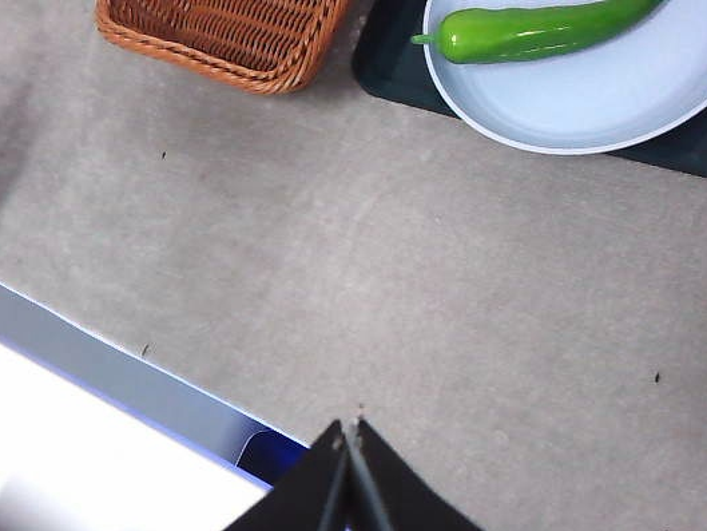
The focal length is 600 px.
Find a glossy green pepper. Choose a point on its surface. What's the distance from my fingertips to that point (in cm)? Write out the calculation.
Where the fingertips would meet: at (353, 463), depth ~ 12.3 cm
Glossy green pepper: at (473, 34), depth ~ 37.5 cm
Forward = object depth - fingertip depth = 37.5 - 12.3 = 25.2 cm
Right of the fingertips ~ 7.6 cm
Down from the fingertips ~ -20.6 cm
Straight-line distance = sqrt(forward**2 + right**2 + down**2) = sqrt(25.2**2 + 7.6**2 + (-20.6)**2) = 33.4 cm
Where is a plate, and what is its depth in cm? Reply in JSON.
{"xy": [615, 94], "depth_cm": 37.6}
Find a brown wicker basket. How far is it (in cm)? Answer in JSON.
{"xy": [255, 46], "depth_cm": 46.6}
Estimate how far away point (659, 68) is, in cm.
37.0
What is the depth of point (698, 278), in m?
0.35
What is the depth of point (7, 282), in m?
0.51
